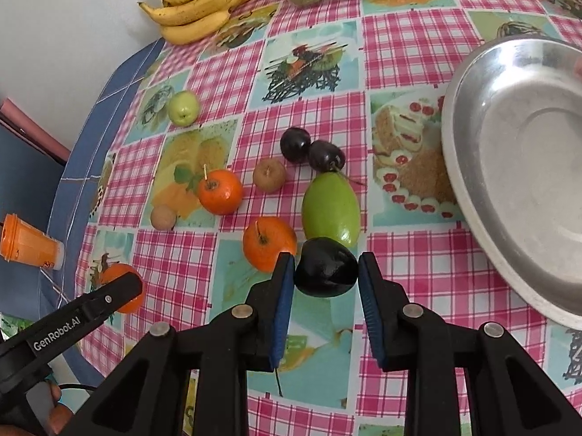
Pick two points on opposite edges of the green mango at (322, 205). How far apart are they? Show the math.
Real span: about 3.6 cm
Edges: (302, 201), (360, 213)
Apparent span = sqrt((360 - 302)^2 + (213 - 201)^2) = 59 px
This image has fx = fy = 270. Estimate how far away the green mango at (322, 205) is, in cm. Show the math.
Distance from the camera = focal length * real span / apparent span = 270 * 3.6 / 59 = 16.5 cm
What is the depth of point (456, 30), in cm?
22.6
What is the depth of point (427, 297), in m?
0.150
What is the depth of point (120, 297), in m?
0.139
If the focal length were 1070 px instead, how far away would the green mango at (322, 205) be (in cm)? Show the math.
Distance from the camera = focal length * real span / apparent span = 1070 * 3.6 / 59 = 65.3 cm
